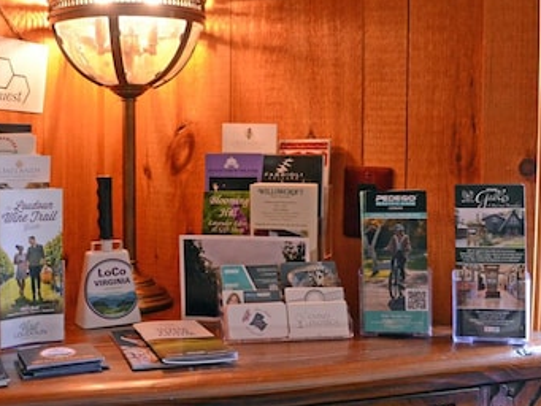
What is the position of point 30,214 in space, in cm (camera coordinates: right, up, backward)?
(-44, -2, -142)

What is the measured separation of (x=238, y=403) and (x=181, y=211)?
0.74 metres

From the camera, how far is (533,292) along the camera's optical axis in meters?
1.66

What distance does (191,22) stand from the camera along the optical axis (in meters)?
1.66

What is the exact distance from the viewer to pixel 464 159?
1.65 m

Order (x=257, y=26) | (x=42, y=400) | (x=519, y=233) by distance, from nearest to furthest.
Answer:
(x=42, y=400) → (x=519, y=233) → (x=257, y=26)

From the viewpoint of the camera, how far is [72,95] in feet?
5.99

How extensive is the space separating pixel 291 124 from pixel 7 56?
0.64 m

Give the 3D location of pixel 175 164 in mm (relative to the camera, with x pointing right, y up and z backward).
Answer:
(-233, 95, -1909)

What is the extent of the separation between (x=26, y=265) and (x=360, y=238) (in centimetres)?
69

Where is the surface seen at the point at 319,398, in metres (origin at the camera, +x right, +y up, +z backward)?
(0.08, -0.32, -1.30)

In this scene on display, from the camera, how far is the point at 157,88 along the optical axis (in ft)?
6.17

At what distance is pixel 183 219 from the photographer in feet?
6.27

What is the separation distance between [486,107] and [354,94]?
10.9 inches

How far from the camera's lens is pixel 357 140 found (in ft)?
5.68

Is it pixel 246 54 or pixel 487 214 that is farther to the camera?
pixel 246 54

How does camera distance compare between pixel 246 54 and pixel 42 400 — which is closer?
pixel 42 400

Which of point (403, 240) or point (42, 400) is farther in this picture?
point (403, 240)

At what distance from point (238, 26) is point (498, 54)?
59 cm

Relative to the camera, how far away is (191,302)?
5.45 ft

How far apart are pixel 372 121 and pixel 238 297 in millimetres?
499

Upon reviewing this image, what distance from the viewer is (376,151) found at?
172 centimetres

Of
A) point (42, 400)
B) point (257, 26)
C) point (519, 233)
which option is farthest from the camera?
point (257, 26)
